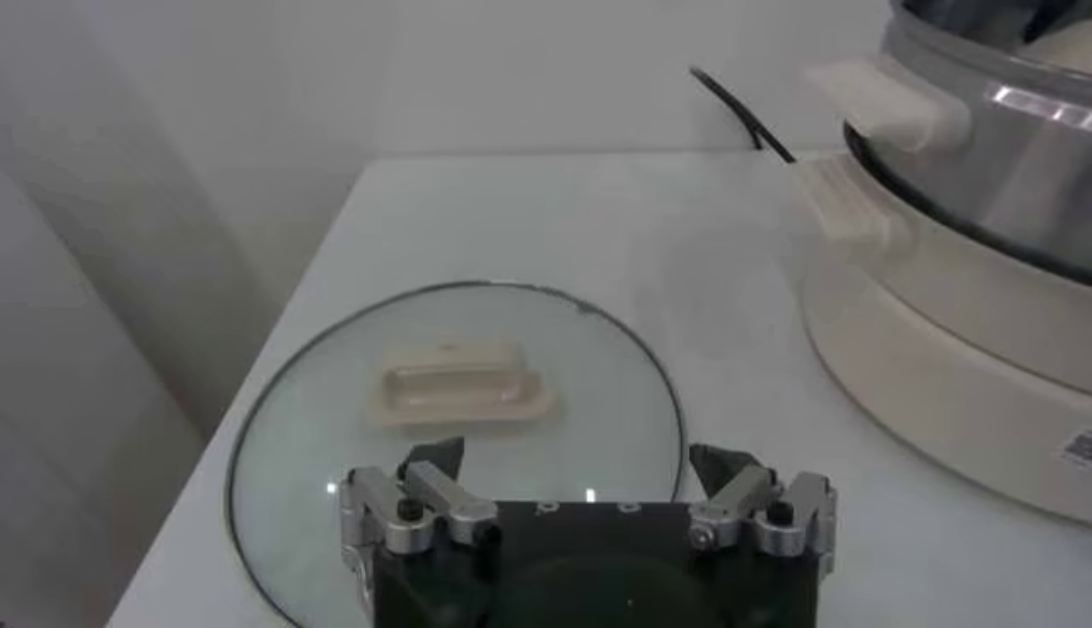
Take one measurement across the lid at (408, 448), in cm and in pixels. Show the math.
Real span ~ 28.6 cm
Edges: (229, 521), (649, 351)
Span in pixels = sqrt((649 - 229)**2 + (521 - 351)**2) = 453 px
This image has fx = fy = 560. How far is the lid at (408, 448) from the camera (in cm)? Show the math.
Distance from the camera = focal length * real span / span in pixels = 560 * 28.6 / 453 = 35.4 cm
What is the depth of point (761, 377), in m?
0.396
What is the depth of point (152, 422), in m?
0.683
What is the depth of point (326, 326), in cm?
43.9
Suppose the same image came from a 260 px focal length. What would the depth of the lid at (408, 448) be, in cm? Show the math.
Distance from the camera = focal length * real span / span in pixels = 260 * 28.6 / 453 = 16.4 cm
